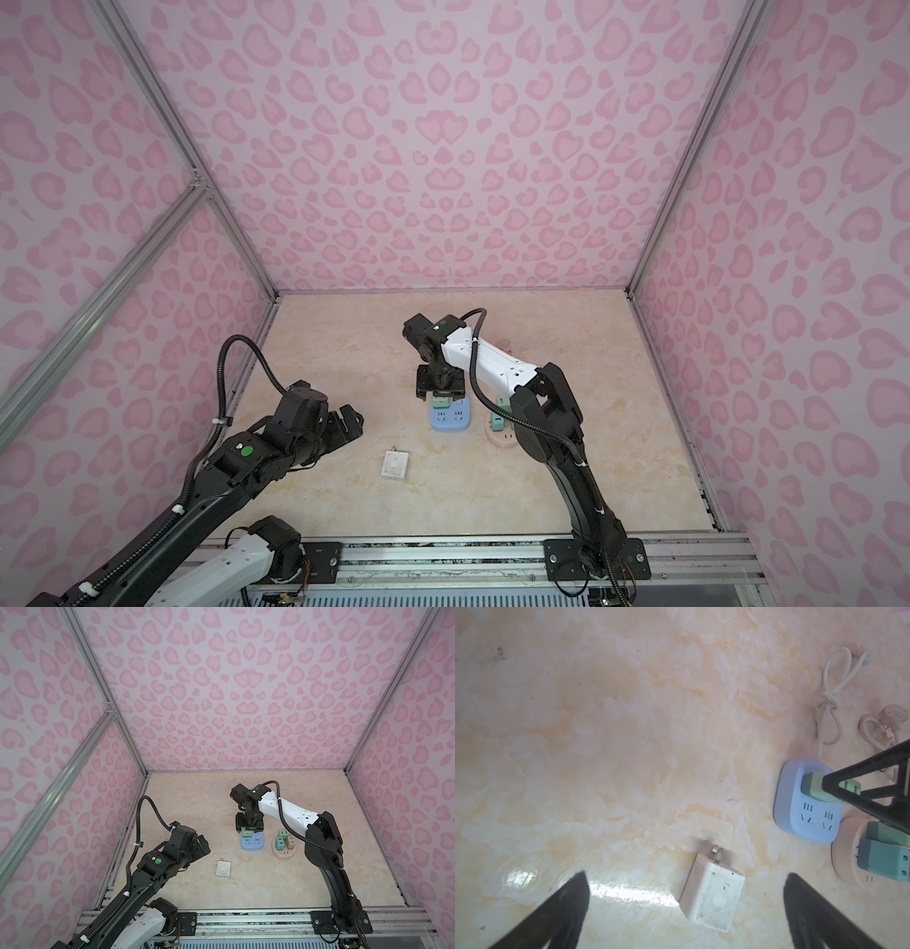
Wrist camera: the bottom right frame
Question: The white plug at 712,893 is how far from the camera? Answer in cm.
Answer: 20.8 centimetres

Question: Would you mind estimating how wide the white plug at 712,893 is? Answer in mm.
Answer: 59 millimetres

